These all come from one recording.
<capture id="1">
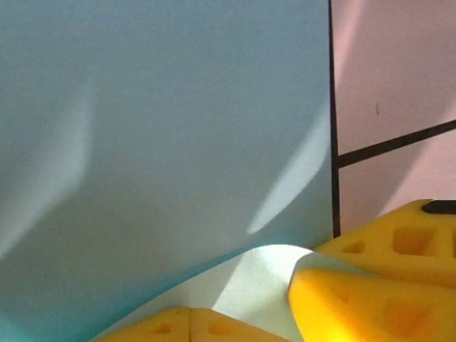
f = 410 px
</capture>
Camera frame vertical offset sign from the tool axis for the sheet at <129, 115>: Up
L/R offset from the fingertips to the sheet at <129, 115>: 1 centimetre left
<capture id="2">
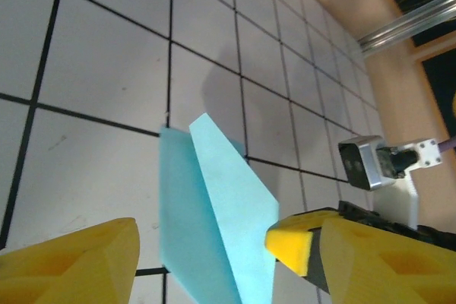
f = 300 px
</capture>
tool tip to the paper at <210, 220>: 17 centimetres
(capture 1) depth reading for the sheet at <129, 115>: 8 centimetres
